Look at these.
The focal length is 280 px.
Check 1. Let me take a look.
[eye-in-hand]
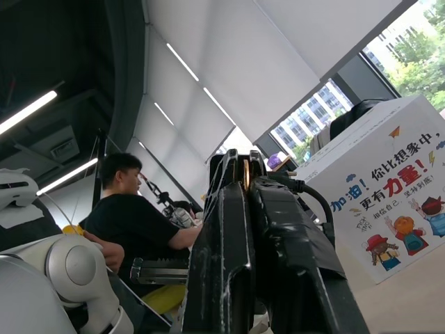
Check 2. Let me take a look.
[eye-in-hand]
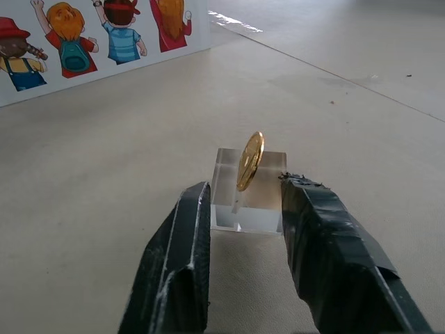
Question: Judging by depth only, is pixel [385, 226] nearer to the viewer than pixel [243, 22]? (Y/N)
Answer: Y

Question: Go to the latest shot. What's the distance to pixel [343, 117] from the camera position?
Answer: 6.3 in

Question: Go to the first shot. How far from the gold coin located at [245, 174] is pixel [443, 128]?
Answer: 11.6 in

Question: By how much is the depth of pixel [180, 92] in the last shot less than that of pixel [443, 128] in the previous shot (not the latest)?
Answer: 3.7 in

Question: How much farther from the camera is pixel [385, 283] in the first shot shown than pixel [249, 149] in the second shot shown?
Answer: 7.9 in

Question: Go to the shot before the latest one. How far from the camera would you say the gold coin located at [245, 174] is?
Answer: 3.7 in

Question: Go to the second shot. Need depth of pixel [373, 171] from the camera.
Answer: 5.2 in

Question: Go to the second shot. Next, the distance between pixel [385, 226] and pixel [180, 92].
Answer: 5.6 in

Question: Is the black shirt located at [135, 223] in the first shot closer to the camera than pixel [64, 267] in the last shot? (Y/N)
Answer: N

